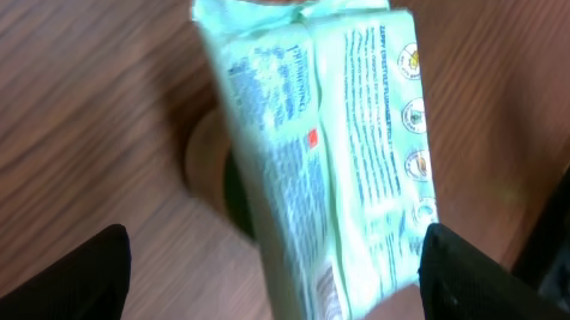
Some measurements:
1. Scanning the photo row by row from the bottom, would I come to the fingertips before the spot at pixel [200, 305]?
No.
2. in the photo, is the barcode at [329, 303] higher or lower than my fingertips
In the photo, the barcode at [329, 303] appears lower than the fingertips.
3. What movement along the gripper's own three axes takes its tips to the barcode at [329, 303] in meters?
Go 0.021 metres right, 0.044 metres down and 0.017 metres forward.
